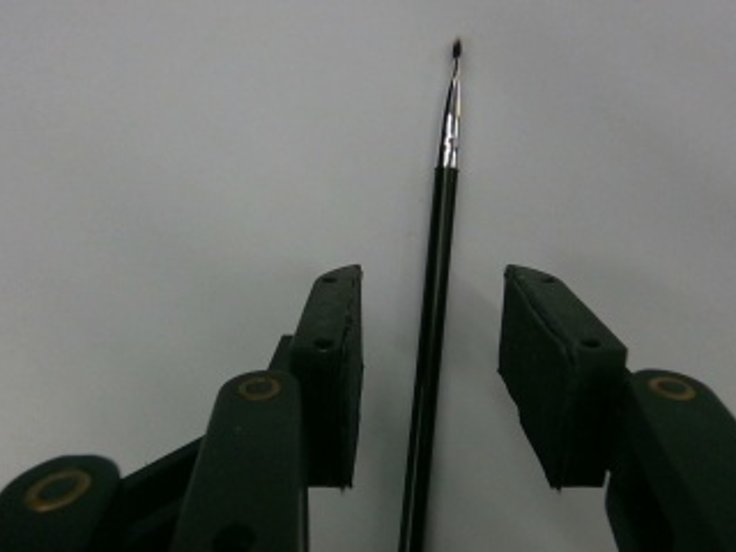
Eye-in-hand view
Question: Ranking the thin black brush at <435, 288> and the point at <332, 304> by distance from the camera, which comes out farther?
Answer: thin black brush at <435, 288>

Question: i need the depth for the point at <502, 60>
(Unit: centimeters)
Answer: 13.4

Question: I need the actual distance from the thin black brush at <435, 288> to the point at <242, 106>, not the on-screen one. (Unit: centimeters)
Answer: 7.1

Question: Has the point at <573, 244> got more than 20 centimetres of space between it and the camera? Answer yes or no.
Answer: no

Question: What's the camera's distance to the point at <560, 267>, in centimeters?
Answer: 12.6

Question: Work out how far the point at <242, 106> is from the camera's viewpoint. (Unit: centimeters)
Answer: 13.6

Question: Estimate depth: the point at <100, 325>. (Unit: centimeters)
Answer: 13.1

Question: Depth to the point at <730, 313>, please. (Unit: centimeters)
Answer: 12.2

